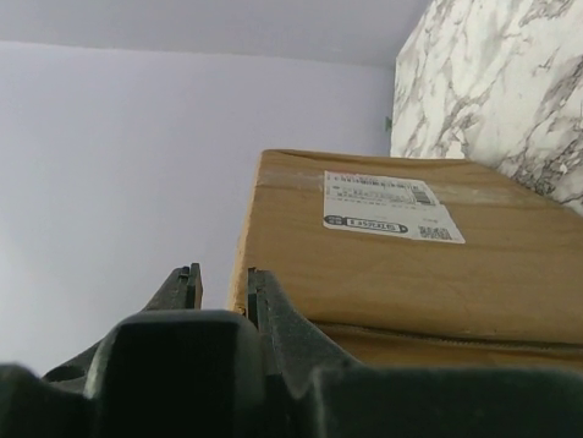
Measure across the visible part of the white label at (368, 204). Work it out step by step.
True size ≈ 8.4 cm
Endpoints: (323, 200), (449, 213)
Size in pixels = √((449 − 323)² + (213 − 200)²) = 127 px
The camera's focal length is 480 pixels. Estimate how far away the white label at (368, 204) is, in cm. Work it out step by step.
Depth = focal length × true size / size in pixels = 480 × 8.4 / 127 = 31.7 cm
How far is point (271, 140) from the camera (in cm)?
86.6
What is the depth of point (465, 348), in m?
0.205
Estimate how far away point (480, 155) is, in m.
0.452
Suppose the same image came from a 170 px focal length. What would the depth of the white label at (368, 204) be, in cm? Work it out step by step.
Depth = focal length × true size / size in pixels = 170 × 8.4 / 127 = 11.2 cm
